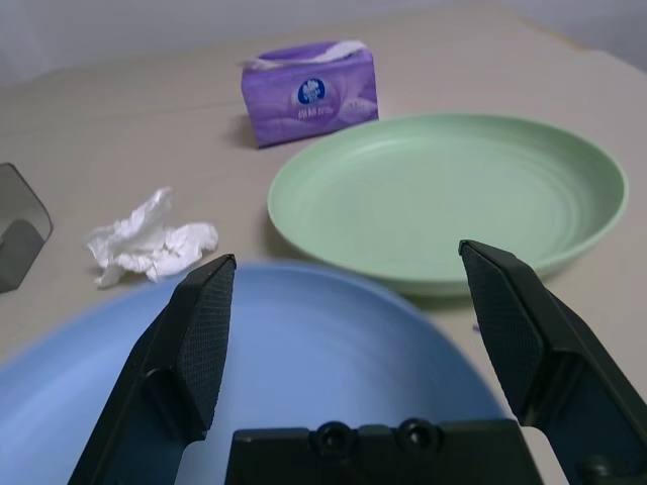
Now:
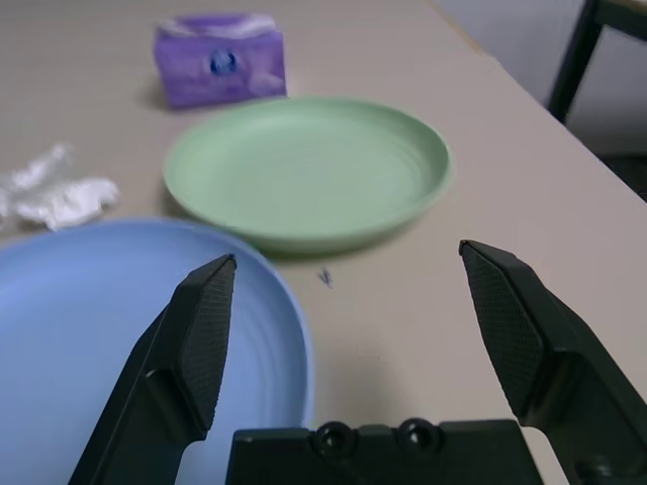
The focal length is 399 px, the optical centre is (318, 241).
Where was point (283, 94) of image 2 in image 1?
[376, 119]
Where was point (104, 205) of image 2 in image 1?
[204, 250]
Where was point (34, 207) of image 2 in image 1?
[135, 256]
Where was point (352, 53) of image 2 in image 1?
[440, 69]
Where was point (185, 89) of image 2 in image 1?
[274, 123]
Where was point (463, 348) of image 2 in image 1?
out of view
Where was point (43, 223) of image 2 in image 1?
[144, 273]
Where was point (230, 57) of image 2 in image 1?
[319, 83]
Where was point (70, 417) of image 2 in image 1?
out of view
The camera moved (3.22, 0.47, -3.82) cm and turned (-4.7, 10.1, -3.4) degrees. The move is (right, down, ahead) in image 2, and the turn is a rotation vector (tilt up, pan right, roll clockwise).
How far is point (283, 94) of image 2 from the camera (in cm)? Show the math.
Match in image 1: (376, 119)
Lens distortion: small
Corrected for the turn = (376, 119) rotated by (4.7, -10.1, 3.4) degrees = (314, 85)
Parallax in x = 314 - 283 = 31 px
Pixels from centre = 314 - 318 = -4 px
Depth = (focal length * move right - pixels from centre * move ahead) / parallax = (399 * 3.22 - (-4) * (-3.82)) / 31 = (1284.78 - 15.28) / 31 = 1269.5 / 31 = 41.0 cm
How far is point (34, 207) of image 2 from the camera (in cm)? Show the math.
Match in image 1: (135, 256)
Lens distortion: small
Corrected for the turn = (135, 256) rotated by (4.7, -10.1, 3.4) degrees = (41, 209)
Parallax in x = 41 - 34 = 7 px, too small to triangulate
Depth by eye ~ 25.0 cm
